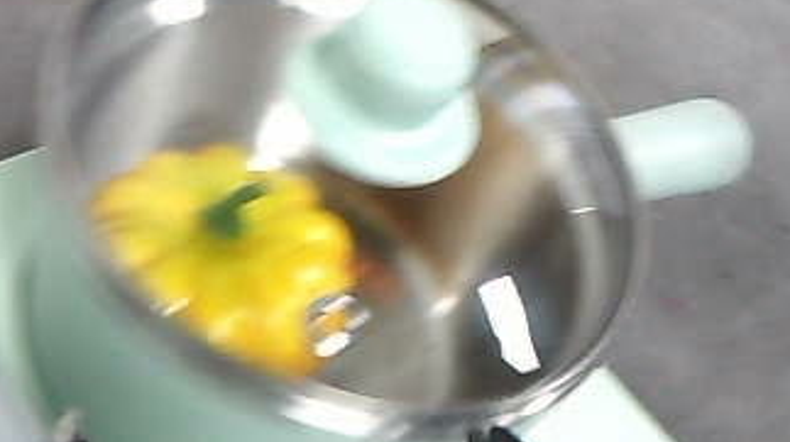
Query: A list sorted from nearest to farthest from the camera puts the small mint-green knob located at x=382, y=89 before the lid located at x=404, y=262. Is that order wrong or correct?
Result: Correct
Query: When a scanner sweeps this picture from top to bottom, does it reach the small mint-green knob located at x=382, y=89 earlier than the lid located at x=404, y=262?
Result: Yes
